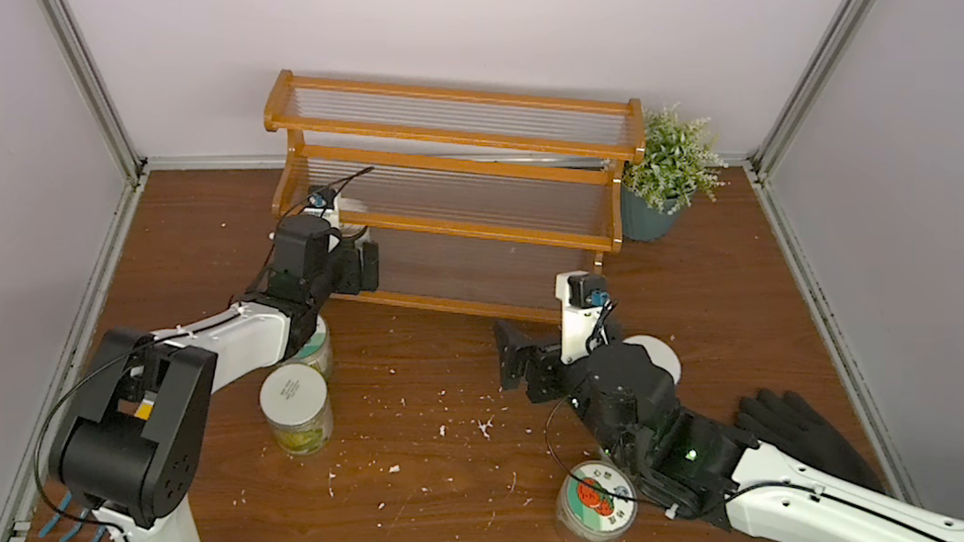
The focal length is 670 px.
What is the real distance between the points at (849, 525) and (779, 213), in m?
0.850
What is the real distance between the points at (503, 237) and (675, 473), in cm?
41.8
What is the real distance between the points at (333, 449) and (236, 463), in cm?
13.0
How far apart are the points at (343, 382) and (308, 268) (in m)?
0.265
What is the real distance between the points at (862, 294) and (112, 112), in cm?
131.0
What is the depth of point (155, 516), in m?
0.488
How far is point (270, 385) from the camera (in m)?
0.854
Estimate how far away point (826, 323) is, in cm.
106.7
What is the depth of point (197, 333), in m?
0.585
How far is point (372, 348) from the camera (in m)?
0.994
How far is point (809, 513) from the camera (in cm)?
50.3
